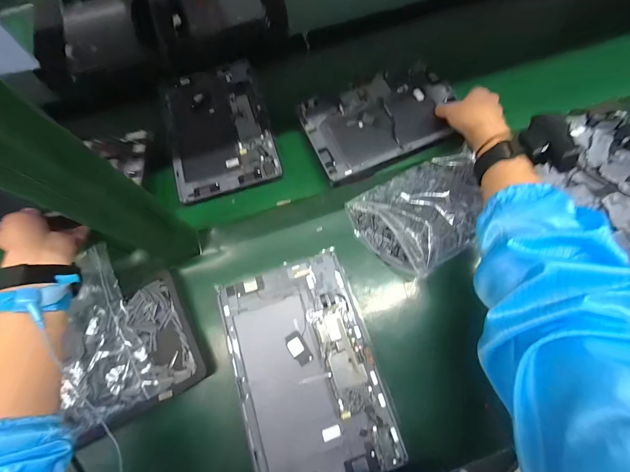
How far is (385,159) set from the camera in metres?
0.43

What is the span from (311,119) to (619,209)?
1.489 feet

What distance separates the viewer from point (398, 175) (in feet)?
1.40

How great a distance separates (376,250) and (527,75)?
0.60 meters

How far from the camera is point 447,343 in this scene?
0.40 meters

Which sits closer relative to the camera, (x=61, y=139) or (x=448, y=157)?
(x=61, y=139)

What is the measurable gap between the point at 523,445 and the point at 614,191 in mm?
376

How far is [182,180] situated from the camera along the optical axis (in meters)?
0.45

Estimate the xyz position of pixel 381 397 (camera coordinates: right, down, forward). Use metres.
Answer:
(0.078, 0.191, 0.331)

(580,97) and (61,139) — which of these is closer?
(61,139)

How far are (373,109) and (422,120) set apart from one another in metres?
0.08

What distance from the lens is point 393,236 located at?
402 mm

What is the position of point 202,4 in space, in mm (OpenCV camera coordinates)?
(-219, -450, 543)

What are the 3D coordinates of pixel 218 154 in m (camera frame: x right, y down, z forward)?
(-0.159, -0.135, 0.462)

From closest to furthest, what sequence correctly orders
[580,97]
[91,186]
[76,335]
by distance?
[91,186] → [76,335] → [580,97]

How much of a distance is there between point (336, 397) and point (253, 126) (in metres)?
0.42

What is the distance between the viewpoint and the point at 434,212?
0.41m

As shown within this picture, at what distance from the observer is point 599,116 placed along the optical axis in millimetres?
413

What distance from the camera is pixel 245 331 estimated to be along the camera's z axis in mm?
356

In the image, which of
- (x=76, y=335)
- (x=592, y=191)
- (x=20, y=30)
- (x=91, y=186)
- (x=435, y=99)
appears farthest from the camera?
(x=20, y=30)

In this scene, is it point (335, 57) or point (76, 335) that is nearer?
point (76, 335)

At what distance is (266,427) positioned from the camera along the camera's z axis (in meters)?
0.33

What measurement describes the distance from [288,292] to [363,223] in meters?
0.15
